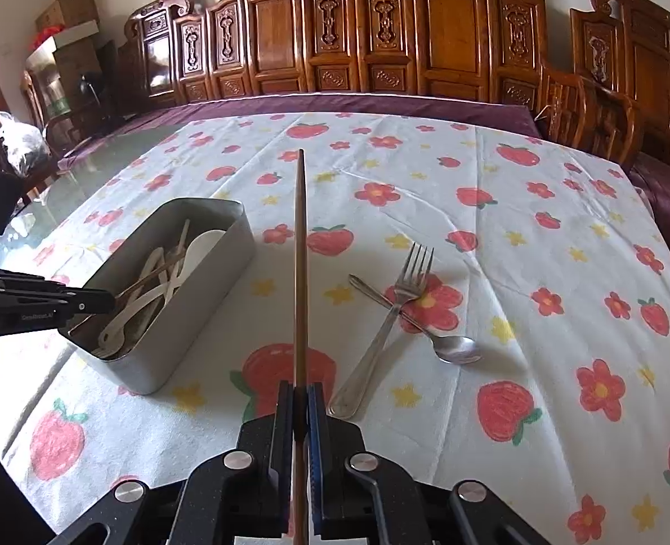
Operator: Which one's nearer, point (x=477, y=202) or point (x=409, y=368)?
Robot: Of point (x=477, y=202) and point (x=409, y=368), the one in front from the camera's view is point (x=409, y=368).
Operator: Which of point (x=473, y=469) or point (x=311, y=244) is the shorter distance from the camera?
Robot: In the depth comparison of point (x=473, y=469) and point (x=311, y=244), the closer one is point (x=473, y=469).
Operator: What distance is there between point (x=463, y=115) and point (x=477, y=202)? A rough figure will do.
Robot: Taking depth into account, point (x=463, y=115) and point (x=477, y=202) are 71 centimetres apart.
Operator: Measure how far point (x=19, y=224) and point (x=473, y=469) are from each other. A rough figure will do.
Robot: The direct distance between point (x=19, y=224) and point (x=473, y=469) works out to 98 centimetres.
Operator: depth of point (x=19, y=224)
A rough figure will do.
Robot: From the viewpoint of this photo, point (x=19, y=224) is 58 centimetres away.
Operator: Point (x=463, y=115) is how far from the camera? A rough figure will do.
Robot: The distance between the camera and point (x=463, y=115) comes out to 95 centimetres.
